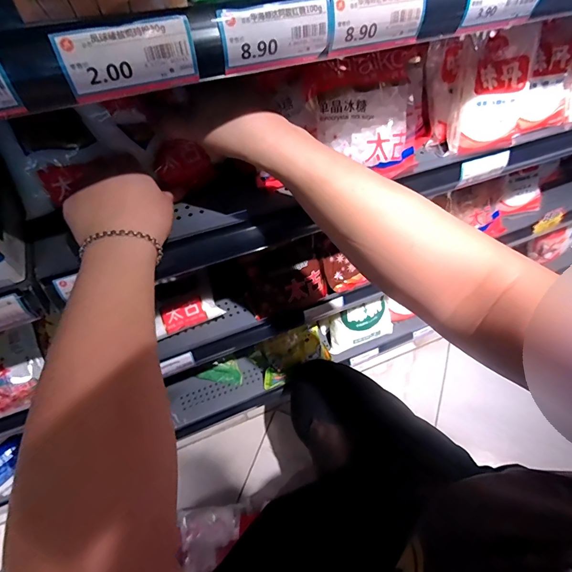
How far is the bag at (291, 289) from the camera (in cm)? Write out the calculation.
Edge pixels: (246, 299), (323, 277)
True size ≈ 13.2 cm
Apparent size = sqrt((323 - 246)^2 + (299 - 277)^2) = 80 px
Focal length ≈ 360 px
Distance from the camera = focal length * true size / apparent size = 360 * 13.2 / 80 = 59.4 cm
